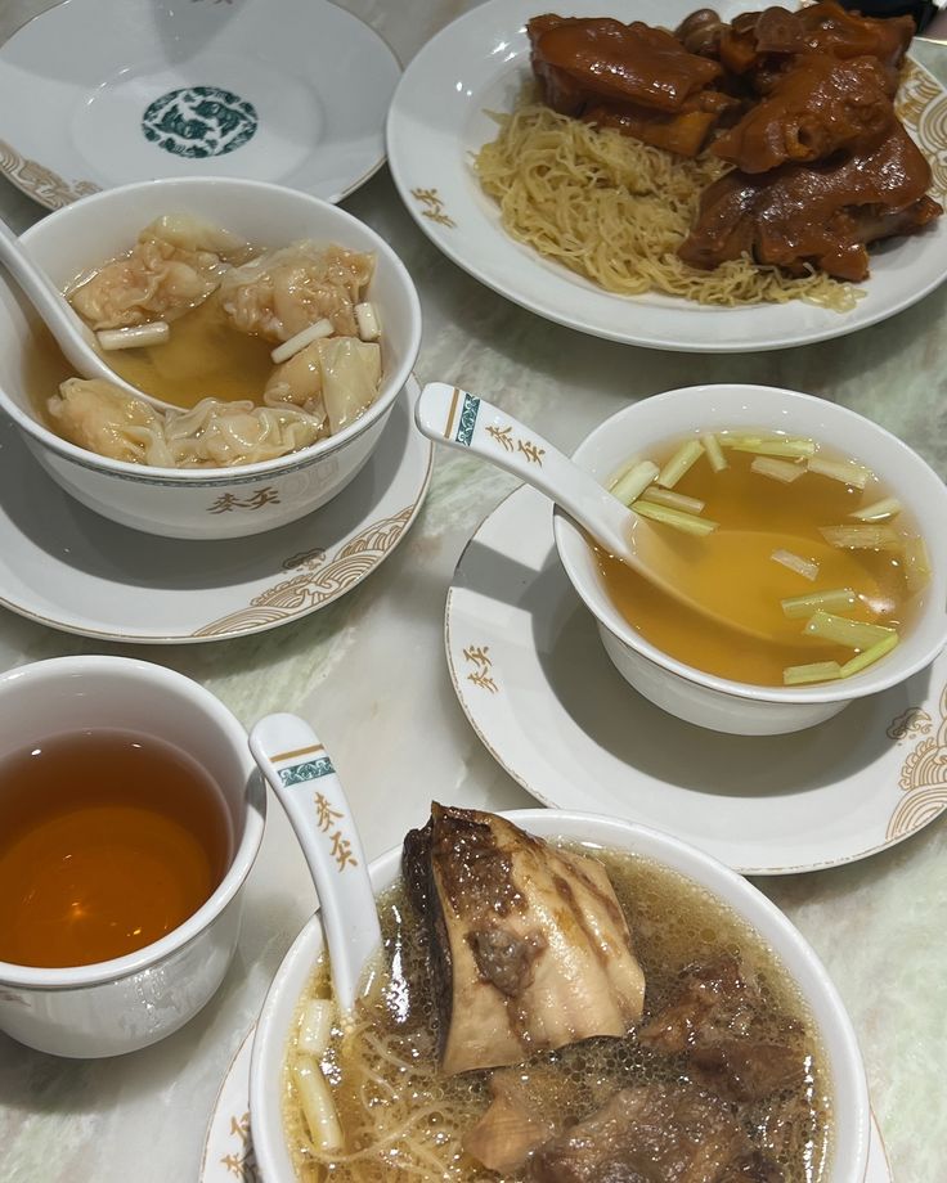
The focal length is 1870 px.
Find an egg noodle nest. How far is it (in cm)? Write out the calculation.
Position in the image: (623, 211)
Endpoints: (487, 144), (847, 309)
Apparent span = sqrt((847 - 487)^2 + (309 - 144)^2) = 396 px
True span: about 14.8 cm
Distance = focal length * true span / apparent span = 1870 * 14.8 / 396 = 69.9 cm
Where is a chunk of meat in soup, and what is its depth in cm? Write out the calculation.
Position in the image: (517, 940)
Endpoints: (432, 806), (579, 1038)
Apparent span = sqrt((579 - 432)^2 + (1038 - 806)^2) = 275 px
True span: about 6.5 cm
Distance = focal length * true span / apparent span = 1870 * 6.5 / 275 = 44.2 cm
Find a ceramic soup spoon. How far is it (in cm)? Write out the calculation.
Position in the image: (565, 490)
Endpoints: (426, 390), (766, 637)
Apparent span = sqrt((766 - 426)^2 + (637 - 390)^2) = 420 px
True span: about 12.3 cm
Distance = focal length * true span / apparent span = 1870 * 12.3 / 420 = 54.8 cm
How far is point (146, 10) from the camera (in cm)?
76.4
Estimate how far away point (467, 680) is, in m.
0.55
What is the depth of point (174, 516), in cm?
55.4
